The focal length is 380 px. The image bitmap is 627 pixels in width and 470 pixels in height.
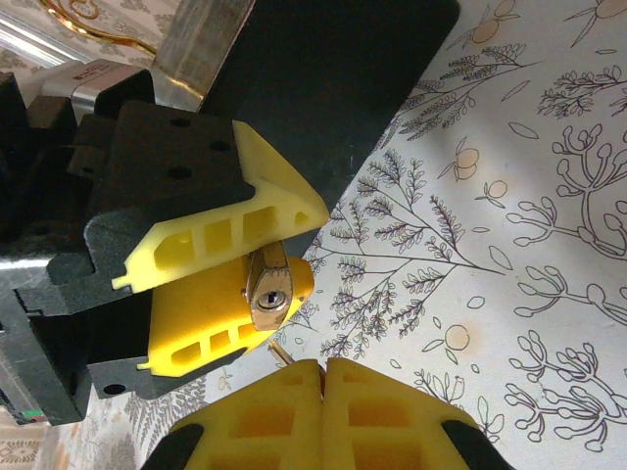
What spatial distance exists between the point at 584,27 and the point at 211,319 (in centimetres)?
16.1

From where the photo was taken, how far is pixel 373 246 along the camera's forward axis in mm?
175

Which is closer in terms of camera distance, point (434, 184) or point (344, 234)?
point (434, 184)

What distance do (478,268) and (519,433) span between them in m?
0.052

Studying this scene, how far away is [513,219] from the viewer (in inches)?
5.12

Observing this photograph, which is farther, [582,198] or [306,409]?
[582,198]

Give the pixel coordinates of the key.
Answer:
(281, 353)

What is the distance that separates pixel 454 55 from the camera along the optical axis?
0.570 feet

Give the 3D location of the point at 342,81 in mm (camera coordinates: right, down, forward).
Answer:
(11, -66, 164)

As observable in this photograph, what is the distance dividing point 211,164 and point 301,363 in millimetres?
54

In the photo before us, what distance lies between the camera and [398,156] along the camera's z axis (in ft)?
0.595

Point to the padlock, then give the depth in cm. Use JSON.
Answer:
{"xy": [268, 290], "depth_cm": 11.6}

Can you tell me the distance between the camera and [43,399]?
0.101 metres

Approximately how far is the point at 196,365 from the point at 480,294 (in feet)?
0.323

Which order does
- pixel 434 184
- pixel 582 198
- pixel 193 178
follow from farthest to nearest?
pixel 434 184, pixel 582 198, pixel 193 178

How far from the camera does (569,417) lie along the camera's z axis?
102 millimetres

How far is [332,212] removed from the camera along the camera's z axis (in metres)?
0.205

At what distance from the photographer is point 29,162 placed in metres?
0.094

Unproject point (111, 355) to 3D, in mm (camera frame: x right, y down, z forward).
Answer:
(-58, 34, 107)
